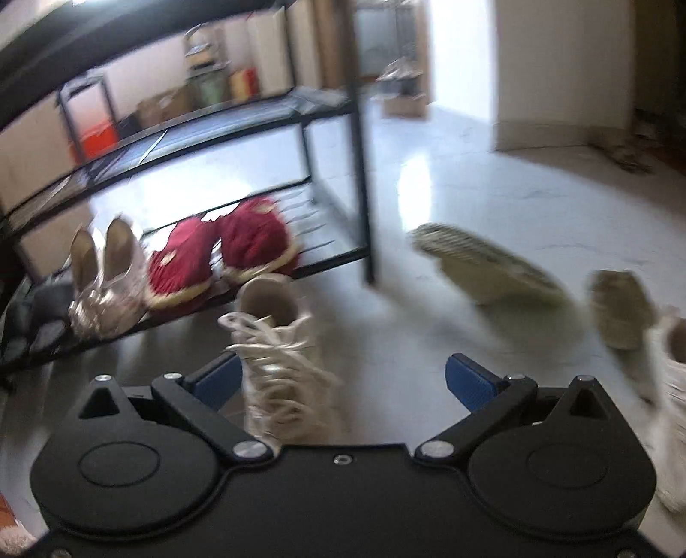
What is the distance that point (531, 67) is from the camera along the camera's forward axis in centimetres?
71.8

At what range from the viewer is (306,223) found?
2.004 ft

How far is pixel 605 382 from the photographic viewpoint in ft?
0.940

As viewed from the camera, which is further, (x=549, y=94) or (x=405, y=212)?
(x=549, y=94)

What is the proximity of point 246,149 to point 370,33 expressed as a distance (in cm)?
180.8

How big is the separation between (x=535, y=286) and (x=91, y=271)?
690 millimetres

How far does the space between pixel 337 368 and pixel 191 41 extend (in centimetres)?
308.0

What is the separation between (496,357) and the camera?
35.3cm

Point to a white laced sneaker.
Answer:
(279, 352)

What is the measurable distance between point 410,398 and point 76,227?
3.618 ft

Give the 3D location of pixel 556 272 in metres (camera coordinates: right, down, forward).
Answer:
(0.350, -0.019, 0.447)

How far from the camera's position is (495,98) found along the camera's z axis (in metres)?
0.769

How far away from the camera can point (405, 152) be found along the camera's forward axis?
91.1 centimetres

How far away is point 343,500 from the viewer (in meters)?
0.045

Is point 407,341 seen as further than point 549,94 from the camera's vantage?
No

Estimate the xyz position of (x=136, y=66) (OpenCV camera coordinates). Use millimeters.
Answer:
(-1846, -1923, 1889)

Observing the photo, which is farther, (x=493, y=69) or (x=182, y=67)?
(x=182, y=67)

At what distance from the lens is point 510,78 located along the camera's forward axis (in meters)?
0.733
